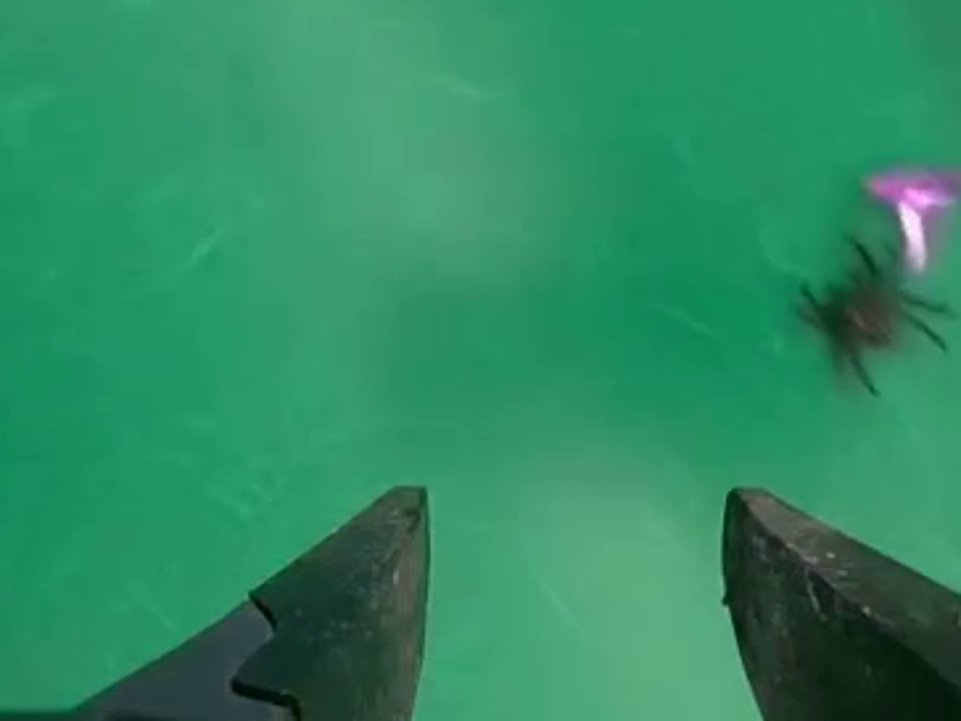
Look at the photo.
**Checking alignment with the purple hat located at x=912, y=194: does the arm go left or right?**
right

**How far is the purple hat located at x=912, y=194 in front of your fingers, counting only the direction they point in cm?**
9.6 centimeters

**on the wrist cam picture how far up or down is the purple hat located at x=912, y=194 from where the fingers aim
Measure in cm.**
3.0 centimeters up

